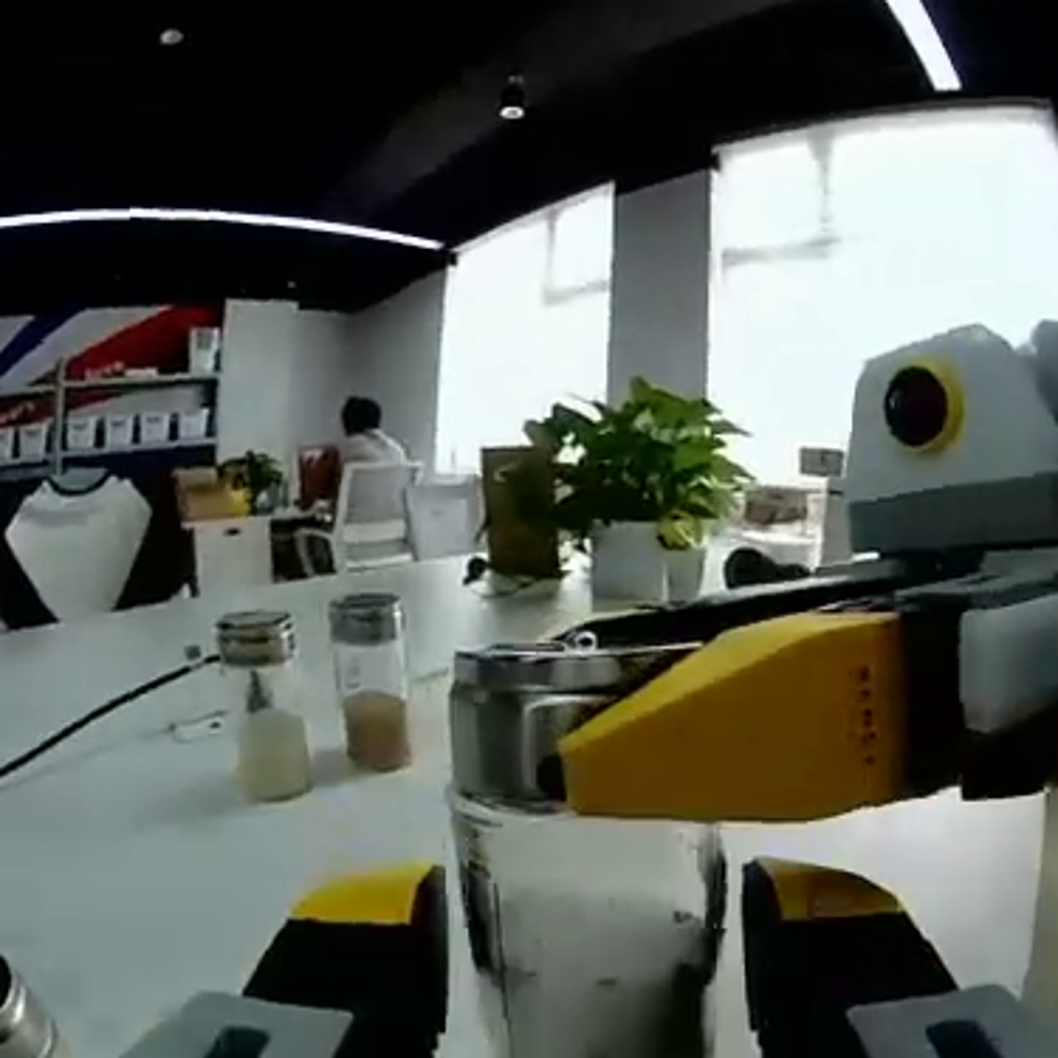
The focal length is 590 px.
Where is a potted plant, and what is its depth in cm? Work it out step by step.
Position in the image: (641, 469)
Endpoints: (550, 517), (738, 467)
Size in the image = √((738 − 550)² + (517 − 467)²) = 195 px
Physical size ≈ 32.8 cm
Distance from the camera = focal length × physical size / size in the image = 590 × 32.8 / 195 = 99.2 cm
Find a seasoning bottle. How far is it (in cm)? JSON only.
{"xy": [365, 619], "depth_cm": 38.9}
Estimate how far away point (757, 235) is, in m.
2.367
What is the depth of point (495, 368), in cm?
377.6
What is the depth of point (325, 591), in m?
0.999
